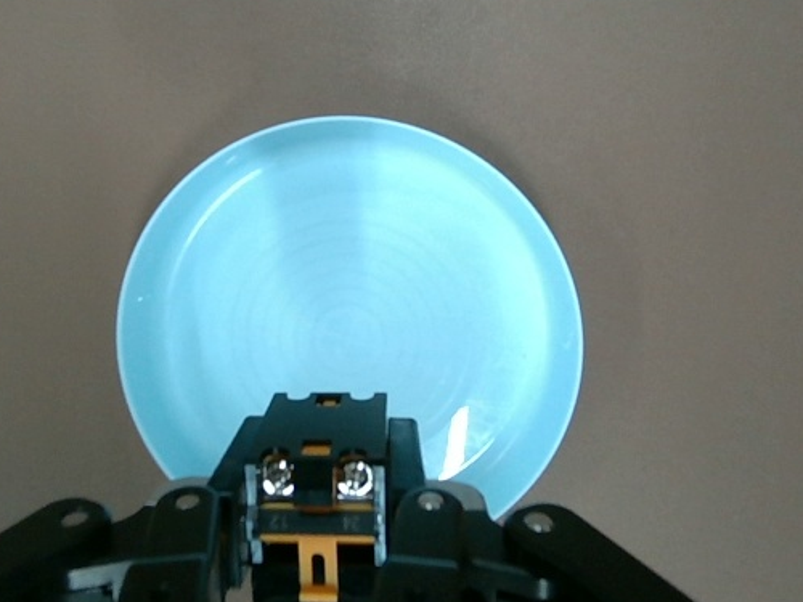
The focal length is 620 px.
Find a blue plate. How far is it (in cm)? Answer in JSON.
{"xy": [355, 256], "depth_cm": 25.9}
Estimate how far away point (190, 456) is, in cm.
26.8
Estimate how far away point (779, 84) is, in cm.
24.4
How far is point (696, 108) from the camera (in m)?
0.247
